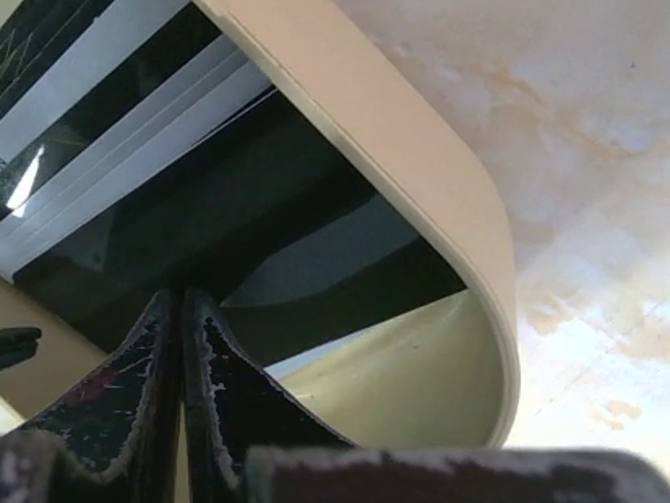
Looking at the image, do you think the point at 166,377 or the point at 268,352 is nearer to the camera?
the point at 166,377

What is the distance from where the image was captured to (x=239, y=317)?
0.497 ft

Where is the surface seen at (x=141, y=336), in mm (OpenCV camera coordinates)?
(-31, 14, 111)

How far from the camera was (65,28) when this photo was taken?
11.4 cm

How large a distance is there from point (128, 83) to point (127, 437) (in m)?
0.068

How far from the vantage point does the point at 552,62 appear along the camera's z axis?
128 millimetres

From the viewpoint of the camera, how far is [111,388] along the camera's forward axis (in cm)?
8.9

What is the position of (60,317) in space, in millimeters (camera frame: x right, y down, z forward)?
(-64, 16, 156)

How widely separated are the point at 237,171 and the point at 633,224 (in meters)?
0.074

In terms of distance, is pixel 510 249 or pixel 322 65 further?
pixel 510 249

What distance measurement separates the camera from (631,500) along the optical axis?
36mm

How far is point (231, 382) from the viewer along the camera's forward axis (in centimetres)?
9.4

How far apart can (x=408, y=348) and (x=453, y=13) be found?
0.218 ft

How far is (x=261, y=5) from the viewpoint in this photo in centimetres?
10.0

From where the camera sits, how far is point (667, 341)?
6.03 inches

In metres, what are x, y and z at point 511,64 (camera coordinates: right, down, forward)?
(0.030, -0.033, 0.129)

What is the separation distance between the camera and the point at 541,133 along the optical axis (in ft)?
0.443

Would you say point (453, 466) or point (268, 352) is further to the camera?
point (268, 352)

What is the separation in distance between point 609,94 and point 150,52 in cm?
7.9

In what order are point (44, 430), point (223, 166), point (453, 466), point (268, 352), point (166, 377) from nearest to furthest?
point (453, 466) < point (44, 430) < point (166, 377) < point (223, 166) < point (268, 352)

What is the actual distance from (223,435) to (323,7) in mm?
76

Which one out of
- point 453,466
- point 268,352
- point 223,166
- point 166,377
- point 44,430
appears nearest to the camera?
point 453,466

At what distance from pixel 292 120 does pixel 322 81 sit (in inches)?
0.84
